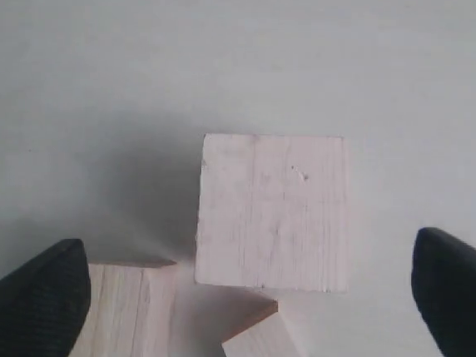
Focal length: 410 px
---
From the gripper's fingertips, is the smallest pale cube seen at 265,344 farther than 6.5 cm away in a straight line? yes
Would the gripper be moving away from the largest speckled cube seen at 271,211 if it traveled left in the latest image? yes
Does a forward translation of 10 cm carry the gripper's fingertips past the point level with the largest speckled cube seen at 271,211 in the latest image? yes
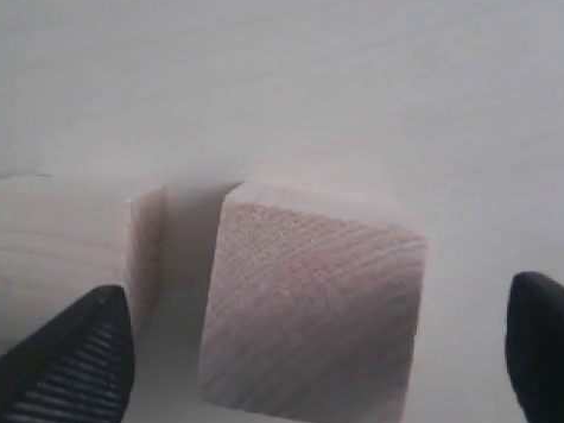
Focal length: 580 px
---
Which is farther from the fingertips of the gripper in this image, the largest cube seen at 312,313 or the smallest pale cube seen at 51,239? the smallest pale cube
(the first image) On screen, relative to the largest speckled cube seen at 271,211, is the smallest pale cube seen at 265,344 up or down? down
